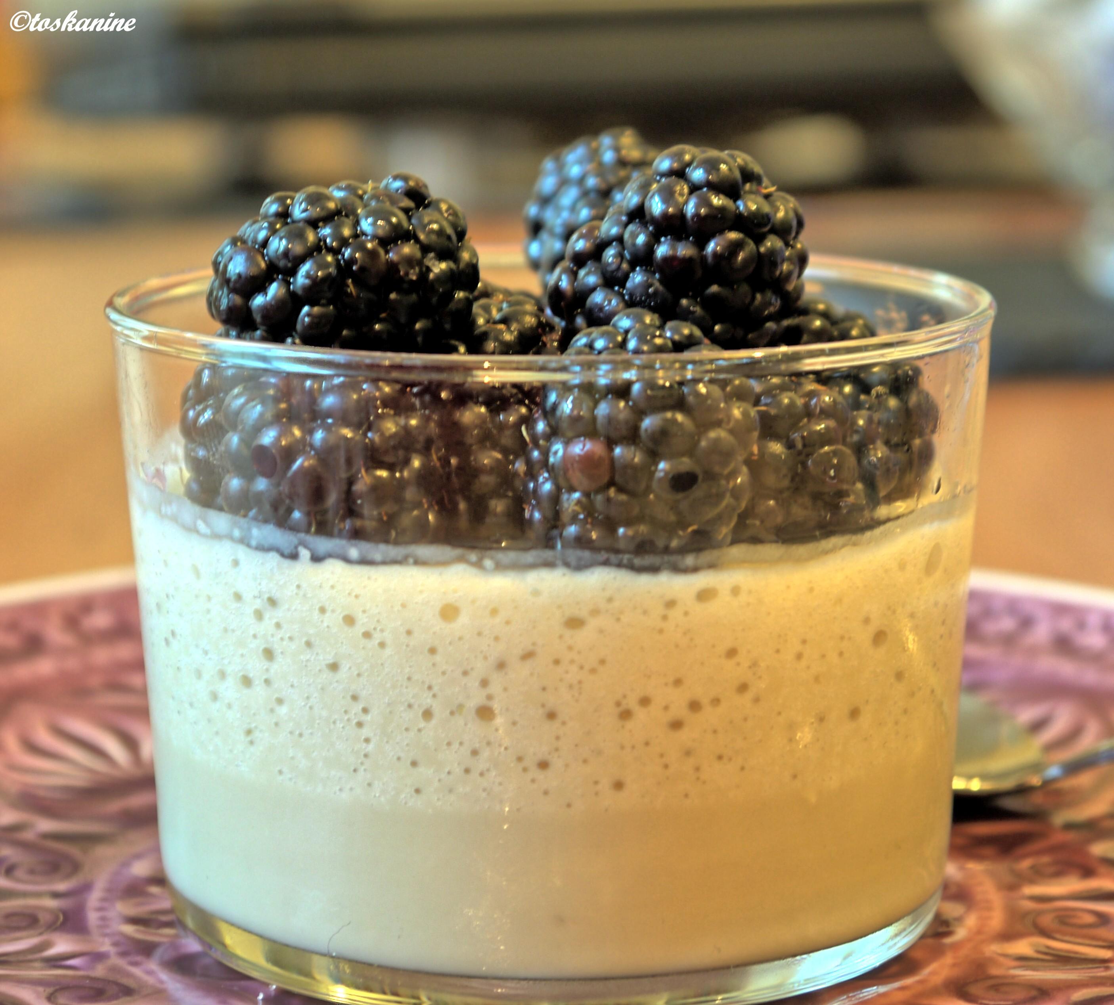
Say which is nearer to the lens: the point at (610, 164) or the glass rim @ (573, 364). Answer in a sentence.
Looking at the point at (610, 164) and the glass rim @ (573, 364), the camera sits closer to the glass rim @ (573, 364).
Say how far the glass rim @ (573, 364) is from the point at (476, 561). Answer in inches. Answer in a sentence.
From the glass rim @ (573, 364) to the point at (476, 561) it is 0.8 inches.
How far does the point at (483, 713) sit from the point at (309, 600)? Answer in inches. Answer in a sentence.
As the crow flies, the point at (309, 600) to the point at (483, 713) is 0.8 inches.
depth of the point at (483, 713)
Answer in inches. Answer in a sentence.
The image puts the point at (483, 713) at a depth of 8.3 inches.
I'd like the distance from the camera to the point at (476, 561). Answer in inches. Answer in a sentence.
The camera is separated from the point at (476, 561) by 8.1 inches.
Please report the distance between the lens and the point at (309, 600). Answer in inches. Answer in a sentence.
The point at (309, 600) lies at roughly 8.3 inches from the camera.
